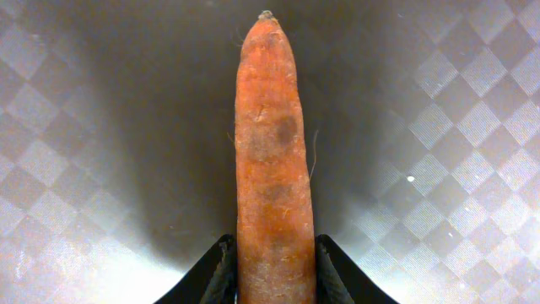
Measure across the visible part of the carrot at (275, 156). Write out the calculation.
Real size ≈ 2.0 cm
Edge pixels: (237, 158), (305, 156)
Apparent size = sqrt((305 - 237)^2 + (158 - 156)^2) = 68 px
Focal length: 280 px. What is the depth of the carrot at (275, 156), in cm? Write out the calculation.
Distance from the camera = focal length * real size / apparent size = 280 * 2.0 / 68 = 8.2 cm
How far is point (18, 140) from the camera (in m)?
0.091
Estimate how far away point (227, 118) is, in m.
0.093
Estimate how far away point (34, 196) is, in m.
0.094
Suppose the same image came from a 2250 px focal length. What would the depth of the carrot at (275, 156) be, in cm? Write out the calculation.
Distance from the camera = focal length * real size / apparent size = 2250 * 2.0 / 68 = 66.2 cm
